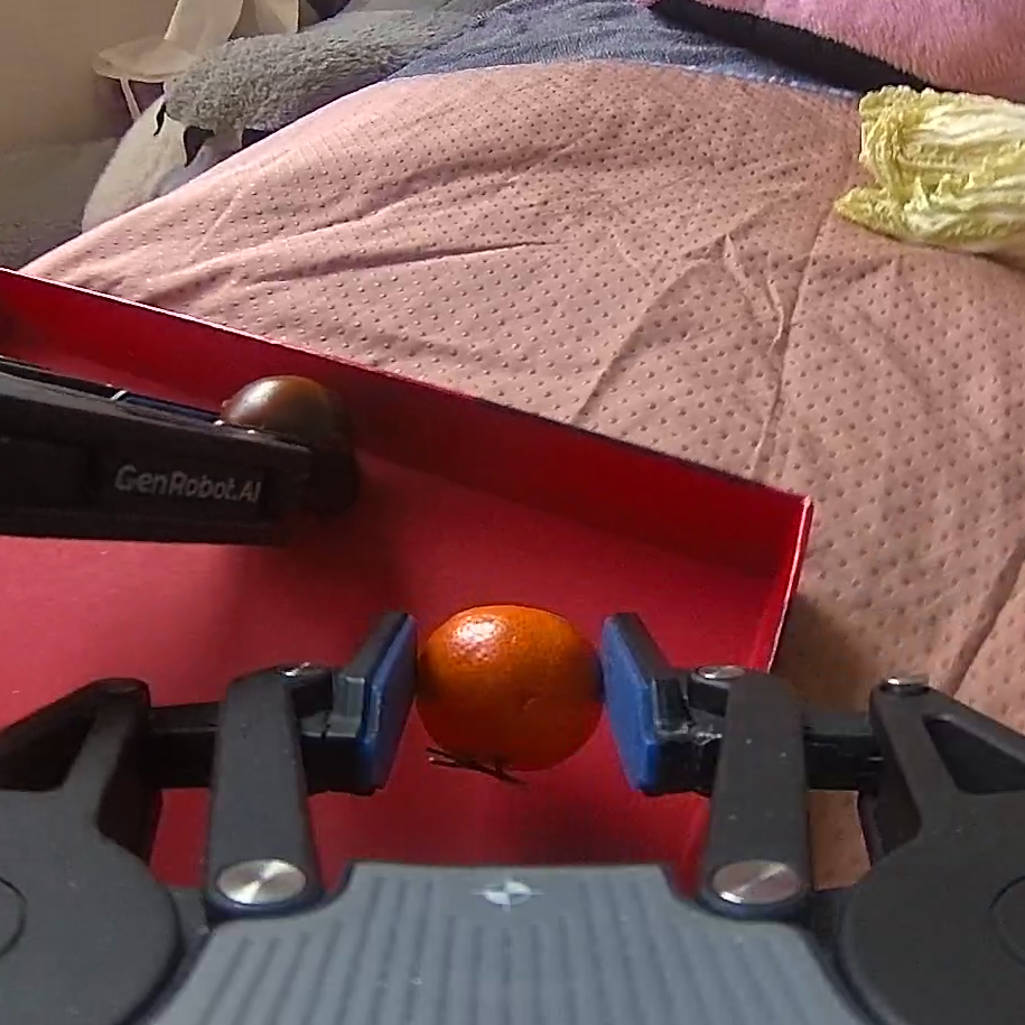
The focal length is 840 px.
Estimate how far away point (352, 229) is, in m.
0.351
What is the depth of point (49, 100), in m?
1.067
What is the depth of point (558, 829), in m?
0.174
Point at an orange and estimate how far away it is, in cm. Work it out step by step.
Position in the image: (509, 677)
Opposite edges: (509, 605), (509, 769)
Size in the image = 769 − 605 = 164 px
Physical size ≈ 2.7 cm
Distance = focal length × physical size ÷ size in the image = 840 × 2.7 ÷ 164 = 13.8 cm
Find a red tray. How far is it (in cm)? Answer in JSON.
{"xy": [484, 505], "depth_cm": 24.2}
